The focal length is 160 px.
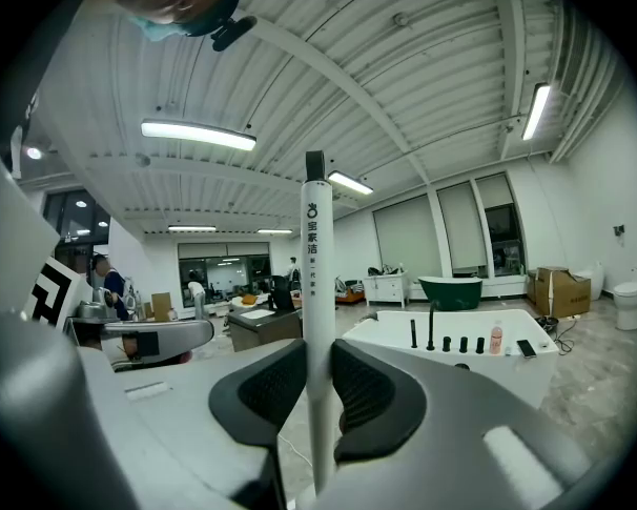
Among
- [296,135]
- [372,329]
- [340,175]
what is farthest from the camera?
[340,175]

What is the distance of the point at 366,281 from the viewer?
3706 mm

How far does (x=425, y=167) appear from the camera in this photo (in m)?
2.547

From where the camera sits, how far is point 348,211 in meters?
4.423

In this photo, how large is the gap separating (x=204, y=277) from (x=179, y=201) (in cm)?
288.6

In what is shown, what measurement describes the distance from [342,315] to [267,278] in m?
3.452

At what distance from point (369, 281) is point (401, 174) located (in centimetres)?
248.0

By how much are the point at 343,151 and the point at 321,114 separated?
30.72 inches

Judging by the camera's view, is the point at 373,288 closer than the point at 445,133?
No

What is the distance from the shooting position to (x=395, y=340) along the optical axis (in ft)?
4.467

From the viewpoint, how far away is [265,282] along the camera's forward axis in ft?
18.694

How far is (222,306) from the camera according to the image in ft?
14.826

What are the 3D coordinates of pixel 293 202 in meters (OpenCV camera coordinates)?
(-0.599, -1.272, 3.707)

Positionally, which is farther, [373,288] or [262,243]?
[262,243]

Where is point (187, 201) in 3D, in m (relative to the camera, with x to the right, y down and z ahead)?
(-2.627, -1.082, 2.583)

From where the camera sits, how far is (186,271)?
4.205 m

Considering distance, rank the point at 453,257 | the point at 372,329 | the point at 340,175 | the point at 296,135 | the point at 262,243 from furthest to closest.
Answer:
the point at 262,243 > the point at 453,257 > the point at 340,175 > the point at 296,135 > the point at 372,329

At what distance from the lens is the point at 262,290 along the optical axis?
5.571 meters

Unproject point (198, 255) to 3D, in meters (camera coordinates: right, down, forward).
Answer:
(-3.907, -0.011, 4.453)

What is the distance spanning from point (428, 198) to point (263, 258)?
5.445 meters

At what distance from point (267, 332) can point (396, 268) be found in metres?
3.085

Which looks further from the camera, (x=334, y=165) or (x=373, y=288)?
(x=373, y=288)

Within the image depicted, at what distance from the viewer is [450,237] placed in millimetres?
2776
